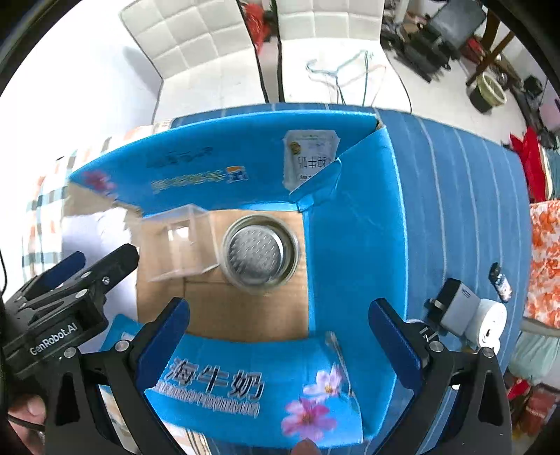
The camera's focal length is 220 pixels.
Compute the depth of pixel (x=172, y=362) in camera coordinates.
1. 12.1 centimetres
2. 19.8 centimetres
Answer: 2.
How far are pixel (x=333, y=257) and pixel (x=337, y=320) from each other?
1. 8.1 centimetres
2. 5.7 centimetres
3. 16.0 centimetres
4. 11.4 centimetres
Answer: 2.
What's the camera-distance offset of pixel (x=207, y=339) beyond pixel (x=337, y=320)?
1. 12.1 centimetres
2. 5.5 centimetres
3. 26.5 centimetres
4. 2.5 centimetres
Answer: 2.
